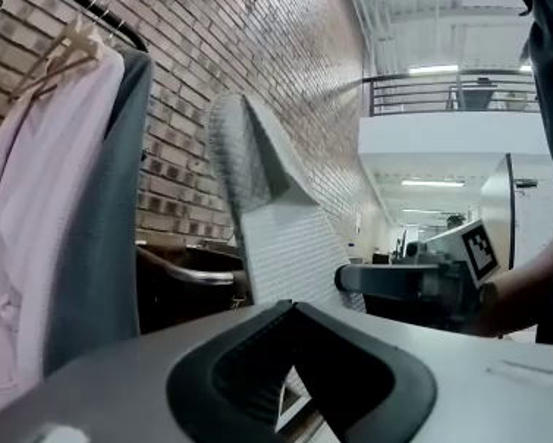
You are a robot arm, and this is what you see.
Now determine: the spot at pixel [137, 321] or the spot at pixel [377, 170], which is farther from the camera?
The spot at pixel [377, 170] sits farther back.
Tell which is farther away: the spot at pixel [138, 46] or the spot at pixel [203, 250].
The spot at pixel [203, 250], I'd say.
Okay, the spot at pixel [390, 96] versus the spot at pixel [459, 129]: which one's closer to the camera?
The spot at pixel [459, 129], it seems.
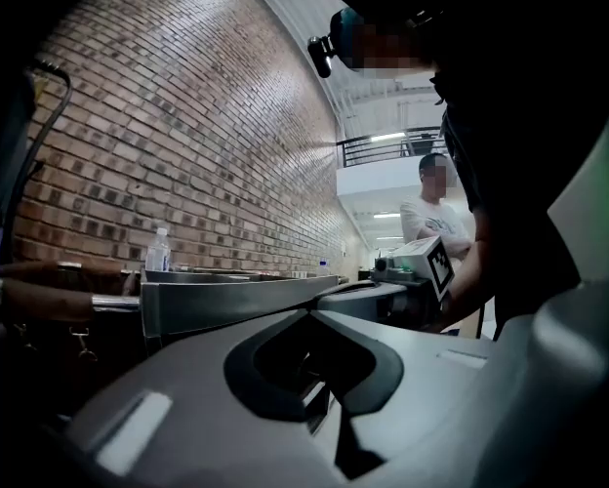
Now determine: the spot at pixel [225, 220] or the spot at pixel [322, 211], which is farther from the camera?
The spot at pixel [322, 211] sits farther back.
Tell which is farther away: the spot at pixel [385, 126] or the spot at pixel [257, 183].
The spot at pixel [385, 126], I'd say.
Okay, the spot at pixel [302, 156] versus the spot at pixel [176, 204]: which one's closer to the camera?
The spot at pixel [176, 204], it seems.
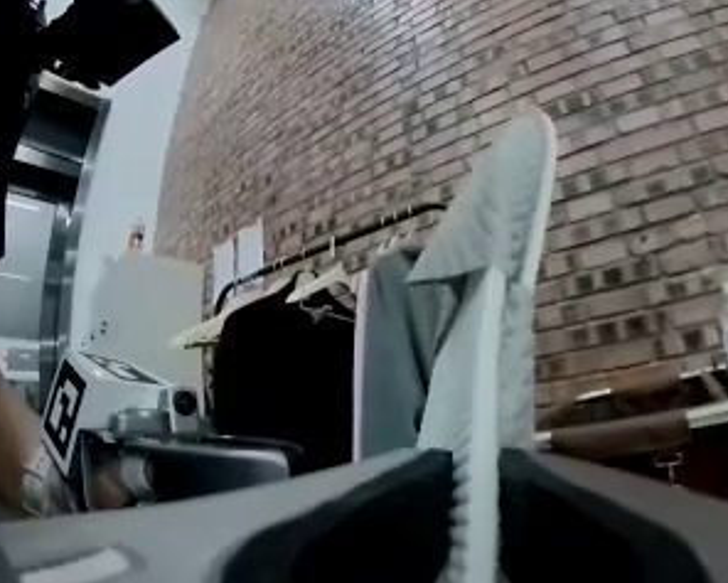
Now determine: the spot at pixel [178, 436] or the spot at pixel [591, 1], which is farther from the camera?
The spot at pixel [591, 1] sits farther back.
Tell which is farther away: the spot at pixel [173, 352] or the spot at pixel [549, 252].
The spot at pixel [173, 352], I'd say.
Okay, the spot at pixel [173, 210] versus the spot at pixel [714, 126]: which one's closer to the camera?
The spot at pixel [714, 126], it seems.
